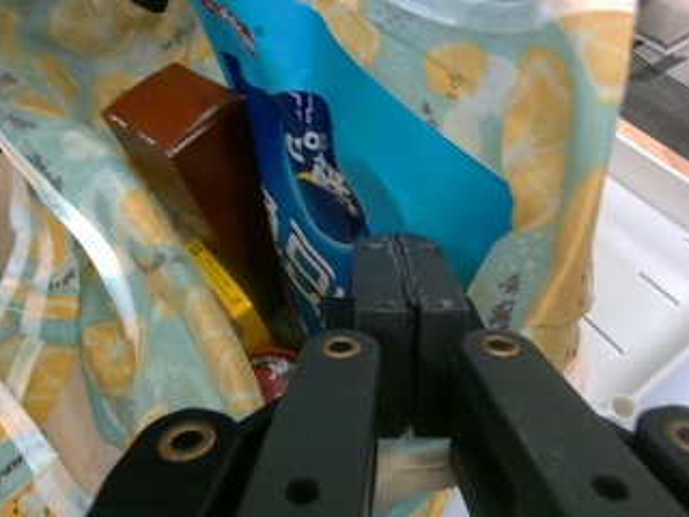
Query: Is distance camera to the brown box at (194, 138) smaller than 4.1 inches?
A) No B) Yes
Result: A)
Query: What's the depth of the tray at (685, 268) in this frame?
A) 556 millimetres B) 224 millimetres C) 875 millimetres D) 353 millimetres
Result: D)
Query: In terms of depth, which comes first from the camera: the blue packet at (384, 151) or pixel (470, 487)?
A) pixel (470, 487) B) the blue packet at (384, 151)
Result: A)
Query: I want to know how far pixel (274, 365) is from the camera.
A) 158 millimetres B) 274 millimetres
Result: B)
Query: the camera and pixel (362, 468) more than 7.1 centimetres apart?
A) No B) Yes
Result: A)
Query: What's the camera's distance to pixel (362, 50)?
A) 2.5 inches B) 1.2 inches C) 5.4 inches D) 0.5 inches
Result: C)
